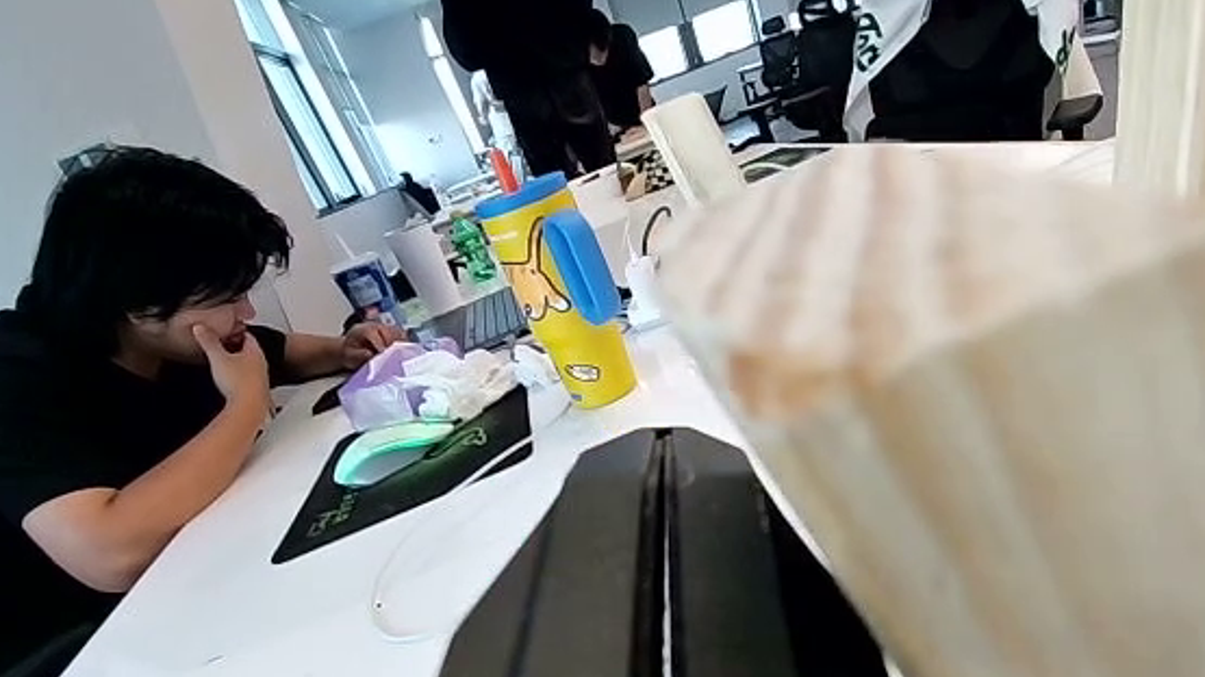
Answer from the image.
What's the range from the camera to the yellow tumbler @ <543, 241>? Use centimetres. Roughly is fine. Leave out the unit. 55
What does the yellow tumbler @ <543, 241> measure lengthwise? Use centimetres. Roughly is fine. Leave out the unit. 20
